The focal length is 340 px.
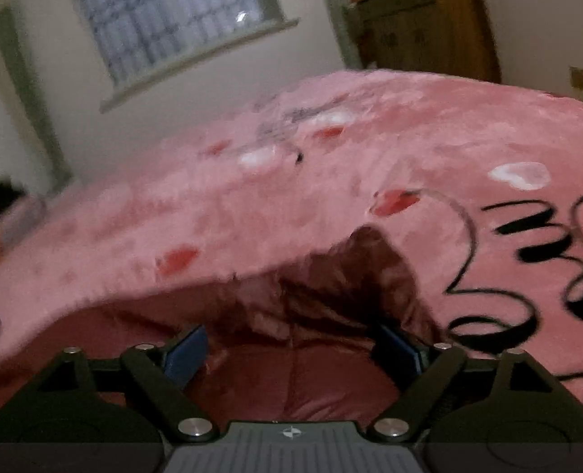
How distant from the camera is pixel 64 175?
1935 mm

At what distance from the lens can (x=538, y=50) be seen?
0.861 metres

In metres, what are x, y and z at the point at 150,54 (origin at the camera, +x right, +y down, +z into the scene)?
(-0.958, -1.220, 1.838)

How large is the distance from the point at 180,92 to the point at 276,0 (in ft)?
2.713

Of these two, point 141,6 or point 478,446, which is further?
point 141,6

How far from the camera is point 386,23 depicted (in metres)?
1.389

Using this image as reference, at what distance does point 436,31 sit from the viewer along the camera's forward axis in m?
1.092

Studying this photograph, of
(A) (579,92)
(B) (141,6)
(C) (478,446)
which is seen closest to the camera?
(C) (478,446)

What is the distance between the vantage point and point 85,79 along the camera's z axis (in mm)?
1754

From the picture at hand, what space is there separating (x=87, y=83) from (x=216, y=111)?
96.8cm

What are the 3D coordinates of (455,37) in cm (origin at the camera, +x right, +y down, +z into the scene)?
(60.9, -78.9, 100.6)

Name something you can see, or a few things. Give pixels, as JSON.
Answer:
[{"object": "pink plush blanket", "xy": [359, 152]}]

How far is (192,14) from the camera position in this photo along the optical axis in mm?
1761

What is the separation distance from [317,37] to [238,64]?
0.517 m

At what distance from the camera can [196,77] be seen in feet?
6.045

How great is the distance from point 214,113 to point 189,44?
54.0 centimetres

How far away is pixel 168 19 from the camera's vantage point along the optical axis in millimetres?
1751

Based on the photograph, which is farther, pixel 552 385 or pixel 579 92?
pixel 579 92
